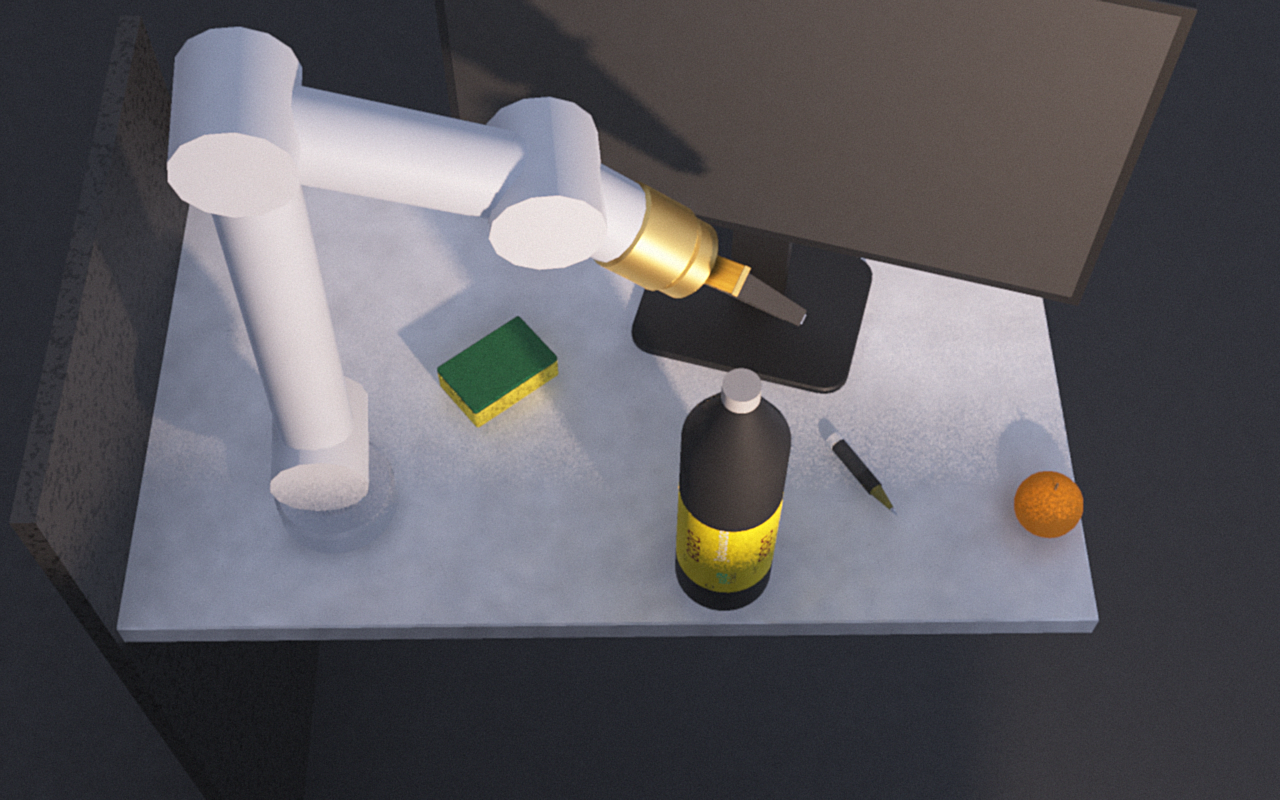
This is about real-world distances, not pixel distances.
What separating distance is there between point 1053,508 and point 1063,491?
0.019m

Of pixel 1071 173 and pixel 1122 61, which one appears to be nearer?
pixel 1122 61

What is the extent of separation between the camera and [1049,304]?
107.21 inches

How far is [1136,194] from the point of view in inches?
112.15

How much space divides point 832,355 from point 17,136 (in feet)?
6.269

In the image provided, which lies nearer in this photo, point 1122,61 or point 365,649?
point 1122,61

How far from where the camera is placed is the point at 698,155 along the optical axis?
145.6 cm

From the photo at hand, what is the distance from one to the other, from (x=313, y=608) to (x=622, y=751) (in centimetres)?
94.7

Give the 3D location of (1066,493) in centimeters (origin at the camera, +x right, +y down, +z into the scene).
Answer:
(38.5, 8.4, 145.8)

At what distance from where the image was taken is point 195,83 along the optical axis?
1038 mm

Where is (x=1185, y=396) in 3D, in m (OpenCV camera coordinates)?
(0.886, -0.006, 2.627)

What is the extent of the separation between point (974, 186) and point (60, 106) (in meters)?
2.090

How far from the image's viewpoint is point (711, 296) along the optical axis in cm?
162.9

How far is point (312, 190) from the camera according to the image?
1712 mm

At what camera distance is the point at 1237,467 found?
2.558m

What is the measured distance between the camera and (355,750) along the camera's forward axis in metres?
2.309

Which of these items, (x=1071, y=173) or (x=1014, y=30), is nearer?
(x=1014, y=30)
